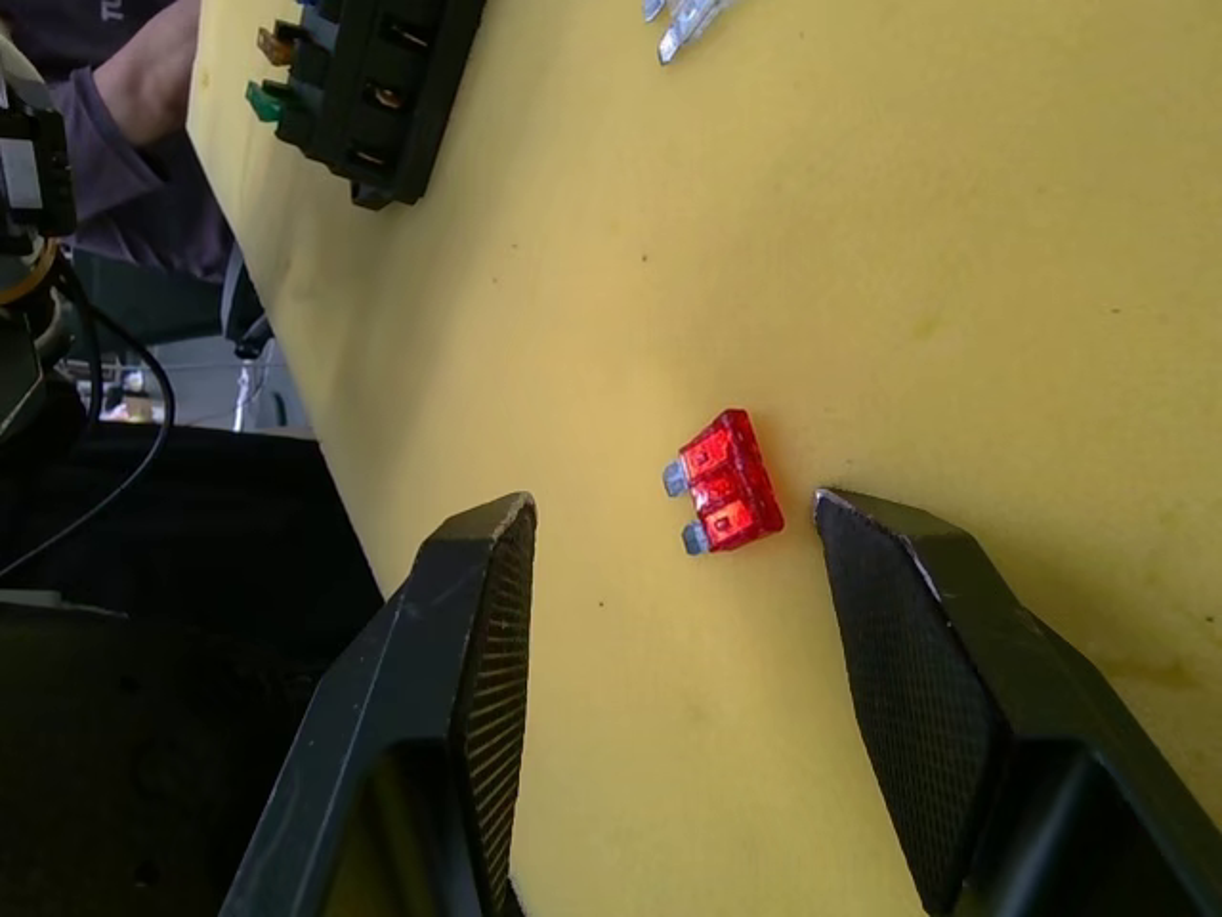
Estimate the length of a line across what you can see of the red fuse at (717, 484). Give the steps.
True span ≈ 1.8 cm
Endpoints: (700, 433), (739, 546)
Span in the image = √((739 − 700)² + (546 − 433)²) = 120 px
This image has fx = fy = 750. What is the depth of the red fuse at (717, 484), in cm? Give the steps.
Depth = focal length × true span ÷ span in the image = 750 × 1.8 ÷ 120 = 11.2 cm
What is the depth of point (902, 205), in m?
0.096
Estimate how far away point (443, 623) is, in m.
0.067
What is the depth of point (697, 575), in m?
0.124
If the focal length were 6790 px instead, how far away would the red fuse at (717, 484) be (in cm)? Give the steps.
Depth = focal length × true span ÷ span in the image = 6790 × 1.8 ÷ 120 = 101.8 cm
